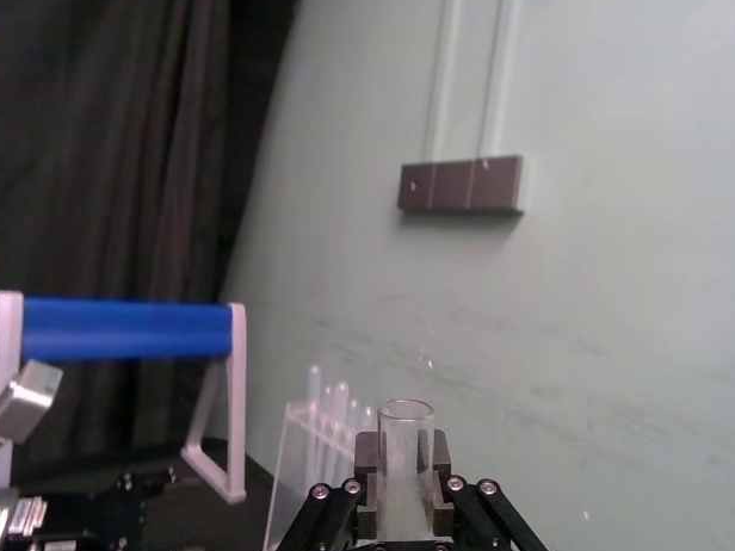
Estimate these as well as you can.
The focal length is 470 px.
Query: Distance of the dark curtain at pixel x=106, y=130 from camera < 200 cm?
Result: yes
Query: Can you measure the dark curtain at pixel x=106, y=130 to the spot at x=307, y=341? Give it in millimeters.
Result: 679 mm
